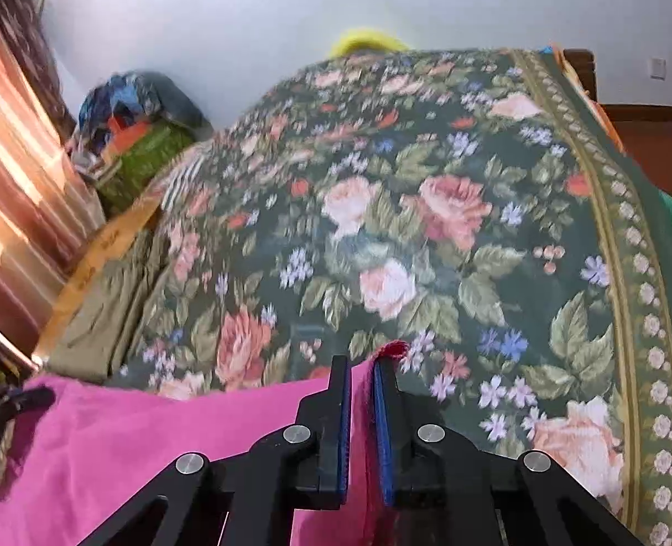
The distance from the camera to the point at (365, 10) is 101.7cm.
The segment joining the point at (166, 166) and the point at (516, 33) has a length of 140.0cm.
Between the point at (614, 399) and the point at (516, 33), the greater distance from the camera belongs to the point at (516, 33).
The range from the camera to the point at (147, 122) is 138.2cm.
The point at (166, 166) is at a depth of 109.2cm.
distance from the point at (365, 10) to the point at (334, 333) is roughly 133.4cm
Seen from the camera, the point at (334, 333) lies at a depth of 18.9cm.
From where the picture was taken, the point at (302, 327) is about 19.6cm away.
